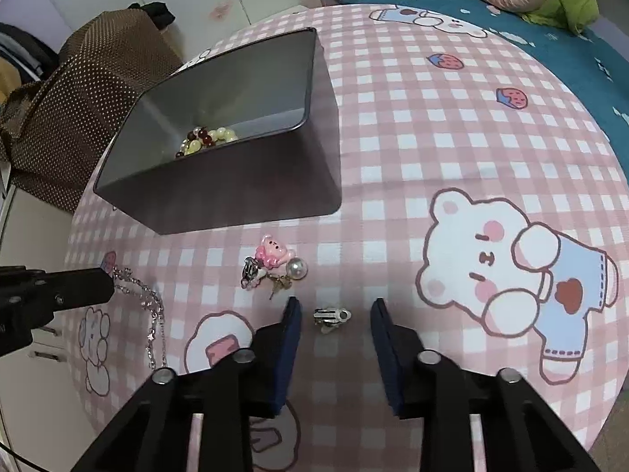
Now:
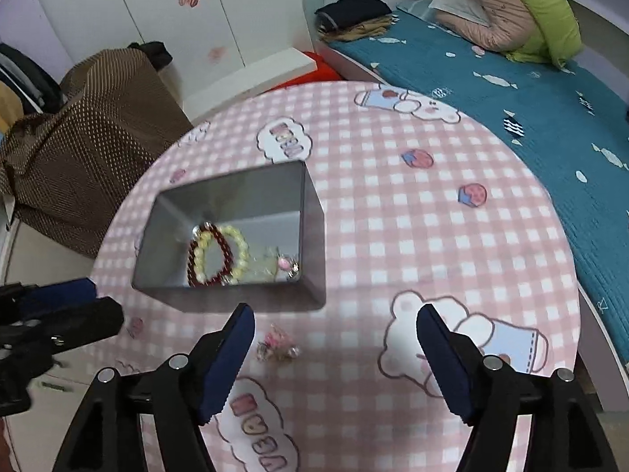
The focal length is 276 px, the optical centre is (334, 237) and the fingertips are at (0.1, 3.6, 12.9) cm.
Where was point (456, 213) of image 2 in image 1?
[497, 111]
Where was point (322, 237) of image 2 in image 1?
[337, 130]
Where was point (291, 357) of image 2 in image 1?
[291, 279]
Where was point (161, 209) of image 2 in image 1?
[143, 111]
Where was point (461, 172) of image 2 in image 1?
[496, 77]
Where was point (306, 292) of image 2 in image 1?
[314, 176]
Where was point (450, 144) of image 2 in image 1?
[480, 53]
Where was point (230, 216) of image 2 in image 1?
[224, 123]
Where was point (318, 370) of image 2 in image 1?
[331, 297]
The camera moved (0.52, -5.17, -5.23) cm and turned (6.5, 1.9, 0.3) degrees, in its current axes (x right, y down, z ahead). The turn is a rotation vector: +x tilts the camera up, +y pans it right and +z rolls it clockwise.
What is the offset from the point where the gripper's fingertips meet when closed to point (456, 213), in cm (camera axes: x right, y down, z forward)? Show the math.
Match in image 1: (497, 111)
Lens distortion: too large to triangulate
Depth ≈ 22.5 cm
Right of the camera ≈ 10.7 cm
Down from the camera ≈ -2.1 cm
Offset = (right, down, depth) − fingertips = (10.7, -2.1, 22.5) − (0.1, 3.6, 12.9) = (10.6, -5.7, 9.6) cm
Between the fingers? no
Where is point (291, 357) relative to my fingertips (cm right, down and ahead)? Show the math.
Match in image 1: (291, 279)
Lens distortion: too large to triangulate
Depth ≈ 19.1 cm
Right of the camera ≈ -3.3 cm
Down from the camera ≈ 9.0 cm
Offset = (right, down, depth) − fingertips = (-3.3, 9.0, 19.1) − (0.1, 3.6, 12.9) = (-3.4, 5.4, 6.2) cm
Between the fingers? no
